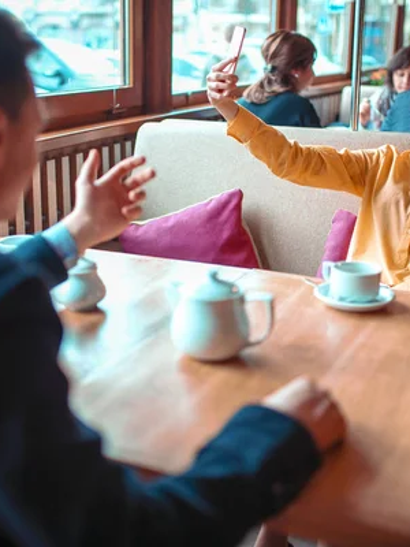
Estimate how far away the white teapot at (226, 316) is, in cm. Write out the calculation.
Edges: (171, 316), (274, 316)
Actual size ~ 15.6 cm
Size in the image = 274 - 171 = 103 px
Focal length ~ 790 px
Depth = focal length * actual size / size in the image = 790 * 15.6 / 103 = 119.7 cm
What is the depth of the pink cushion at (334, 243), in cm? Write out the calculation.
Edges: (340, 209), (322, 277)
Actual size ~ 20.5 cm
Size in the image = sqrt((340 - 322)**2 + (277 - 209)**2) = 70 px
Depth = focal length * actual size / size in the image = 790 * 20.5 / 70 = 231.4 cm
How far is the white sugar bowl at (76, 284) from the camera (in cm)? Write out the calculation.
Edges: (95, 263), (58, 306)
Actual size ~ 10.3 cm
Size in the image = sqrt((95 - 58)**2 + (306 - 263)**2) = 57 px
Depth = focal length * actual size / size in the image = 790 * 10.3 / 57 = 142.8 cm
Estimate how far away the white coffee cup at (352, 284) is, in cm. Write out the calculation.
Edges: (323, 277), (381, 277)
Actual size ~ 10.8 cm
Size in the image = 381 - 323 = 58 px
Depth = focal length * actual size / size in the image = 790 * 10.8 / 58 = 147.1 cm
